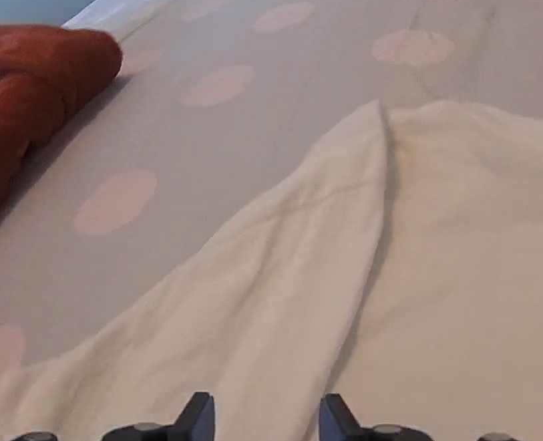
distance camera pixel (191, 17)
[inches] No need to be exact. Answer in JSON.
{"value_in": 25}
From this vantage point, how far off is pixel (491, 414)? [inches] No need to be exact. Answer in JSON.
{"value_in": 6}
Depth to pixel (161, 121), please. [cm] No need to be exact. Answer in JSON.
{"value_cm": 42}
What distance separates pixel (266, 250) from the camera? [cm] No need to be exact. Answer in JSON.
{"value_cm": 26}
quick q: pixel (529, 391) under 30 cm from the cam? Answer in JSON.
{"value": true}
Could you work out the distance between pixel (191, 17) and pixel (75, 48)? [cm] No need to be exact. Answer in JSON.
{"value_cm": 22}
